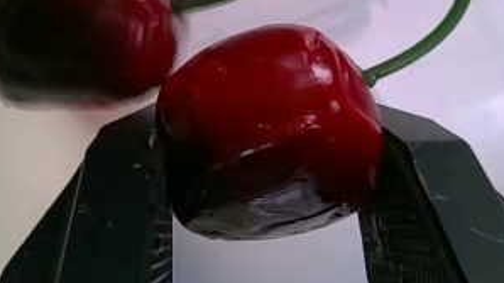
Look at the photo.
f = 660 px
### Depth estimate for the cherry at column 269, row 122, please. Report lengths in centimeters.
7.4

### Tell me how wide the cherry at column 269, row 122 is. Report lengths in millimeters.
28

